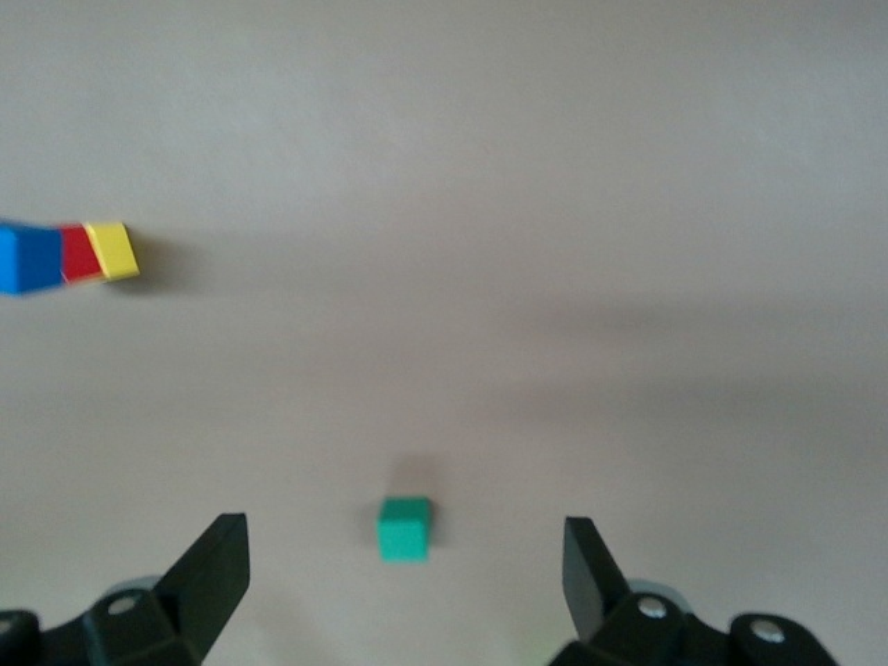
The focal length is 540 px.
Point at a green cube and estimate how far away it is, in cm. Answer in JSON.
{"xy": [405, 516], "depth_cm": 56.7}
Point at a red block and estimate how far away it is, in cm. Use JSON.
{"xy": [78, 255], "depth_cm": 47.1}
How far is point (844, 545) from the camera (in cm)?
58.7
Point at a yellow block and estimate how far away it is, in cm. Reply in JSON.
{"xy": [108, 239], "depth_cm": 51.2}
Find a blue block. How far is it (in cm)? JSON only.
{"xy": [29, 249], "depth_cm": 41.4}
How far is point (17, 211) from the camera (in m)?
0.540
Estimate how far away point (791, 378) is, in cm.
54.3
